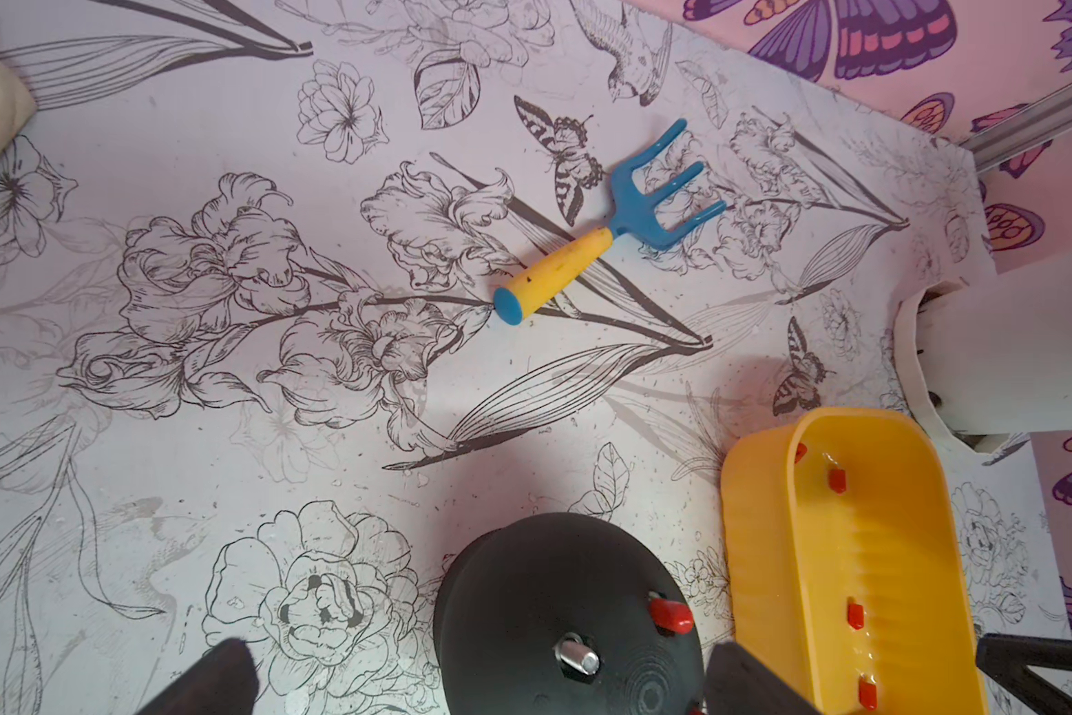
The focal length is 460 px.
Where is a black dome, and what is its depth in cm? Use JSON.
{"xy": [558, 714], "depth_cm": 16.5}
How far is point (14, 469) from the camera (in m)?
0.206
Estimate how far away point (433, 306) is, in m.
0.291
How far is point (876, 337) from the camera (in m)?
0.450
